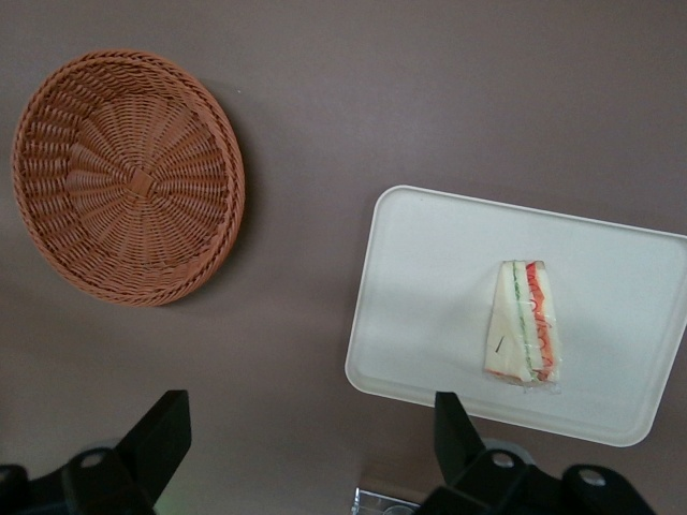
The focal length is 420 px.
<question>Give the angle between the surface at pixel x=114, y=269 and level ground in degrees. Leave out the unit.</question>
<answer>52</answer>
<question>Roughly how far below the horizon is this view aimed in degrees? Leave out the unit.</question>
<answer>79</answer>
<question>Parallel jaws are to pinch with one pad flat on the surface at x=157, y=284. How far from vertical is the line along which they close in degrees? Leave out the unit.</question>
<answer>59</answer>
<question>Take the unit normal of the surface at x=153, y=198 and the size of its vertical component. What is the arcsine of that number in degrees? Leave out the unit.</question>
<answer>85</answer>
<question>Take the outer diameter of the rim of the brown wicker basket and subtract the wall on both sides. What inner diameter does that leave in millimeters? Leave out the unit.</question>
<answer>272</answer>
